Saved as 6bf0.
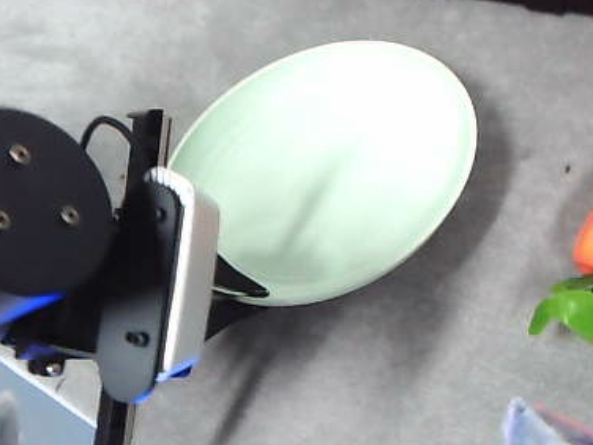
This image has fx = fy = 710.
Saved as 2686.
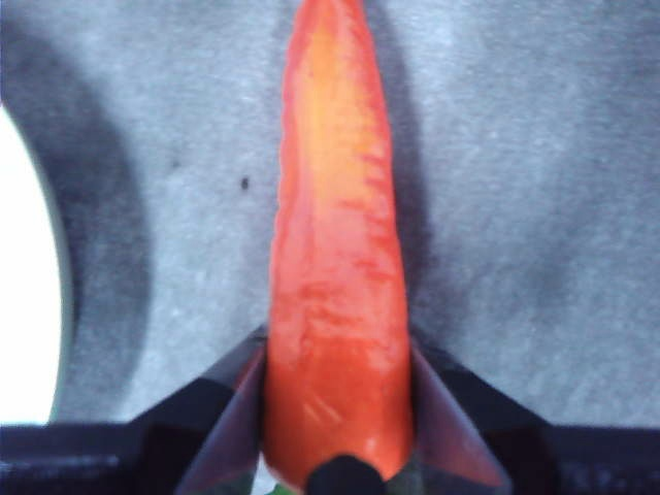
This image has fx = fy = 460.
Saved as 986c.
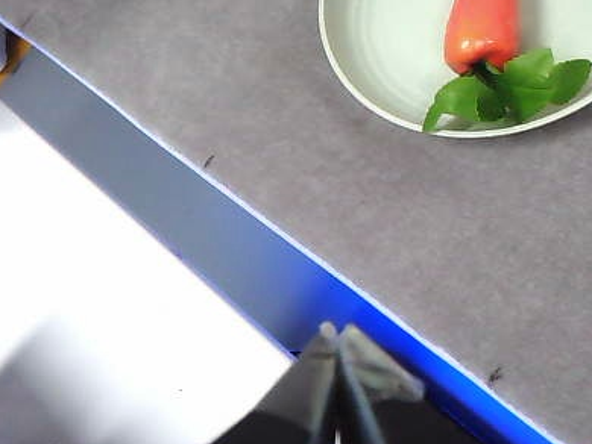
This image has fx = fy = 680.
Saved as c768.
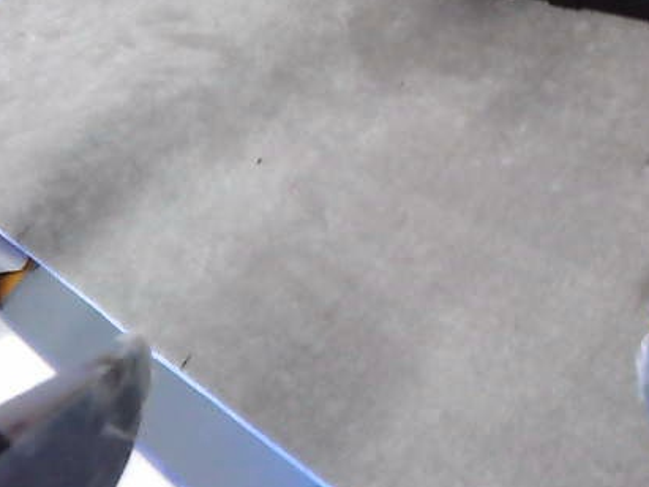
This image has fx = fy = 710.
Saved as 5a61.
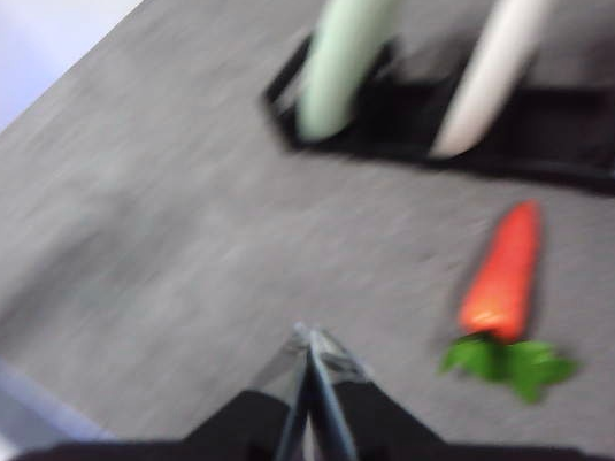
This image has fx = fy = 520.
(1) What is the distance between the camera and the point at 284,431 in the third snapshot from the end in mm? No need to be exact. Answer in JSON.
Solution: {"value_mm": 92}
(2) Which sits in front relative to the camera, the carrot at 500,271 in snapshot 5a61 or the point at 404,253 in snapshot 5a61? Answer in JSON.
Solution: {"value": "carrot at 500,271 in snapshot 5a61"}
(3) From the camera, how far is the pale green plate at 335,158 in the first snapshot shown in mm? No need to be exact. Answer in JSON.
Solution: {"value_mm": 456}
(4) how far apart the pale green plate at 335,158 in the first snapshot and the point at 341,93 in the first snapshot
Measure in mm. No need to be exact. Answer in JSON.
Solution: {"value_mm": 51}
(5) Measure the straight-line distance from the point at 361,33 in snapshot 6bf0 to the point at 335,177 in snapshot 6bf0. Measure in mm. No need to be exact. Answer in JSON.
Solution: {"value_mm": 117}
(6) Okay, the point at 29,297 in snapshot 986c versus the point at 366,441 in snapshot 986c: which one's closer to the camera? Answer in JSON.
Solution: {"value": "point at 366,441 in snapshot 986c"}
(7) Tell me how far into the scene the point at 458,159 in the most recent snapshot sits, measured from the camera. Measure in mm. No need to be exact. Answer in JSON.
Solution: {"value_mm": 478}
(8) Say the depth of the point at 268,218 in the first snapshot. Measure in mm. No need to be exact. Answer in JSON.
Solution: {"value_mm": 451}
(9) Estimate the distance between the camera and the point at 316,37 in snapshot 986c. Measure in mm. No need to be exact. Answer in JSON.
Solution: {"value_mm": 436}
